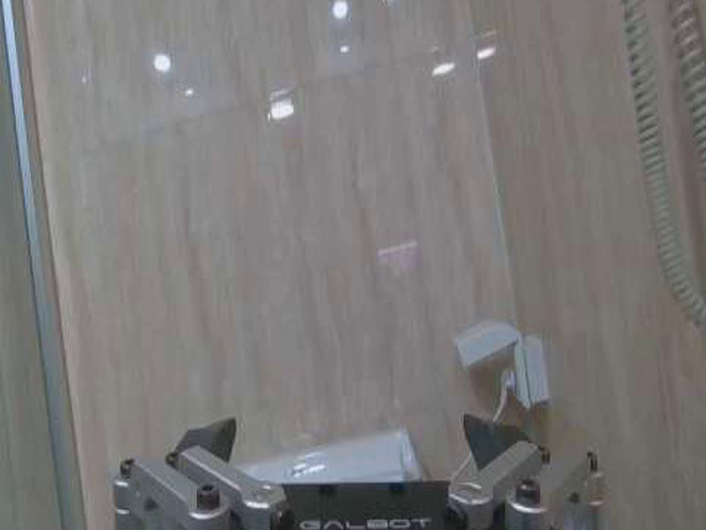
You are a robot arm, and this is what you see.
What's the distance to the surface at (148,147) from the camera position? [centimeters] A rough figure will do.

about 110 centimeters

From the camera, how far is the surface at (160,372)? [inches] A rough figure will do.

about 41 inches

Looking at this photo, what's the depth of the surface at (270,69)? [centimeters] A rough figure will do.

about 109 centimeters

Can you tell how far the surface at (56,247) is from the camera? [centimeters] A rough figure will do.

about 109 centimeters

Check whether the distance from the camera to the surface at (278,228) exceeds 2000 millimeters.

no

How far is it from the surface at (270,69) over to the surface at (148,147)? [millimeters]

about 316 millimeters

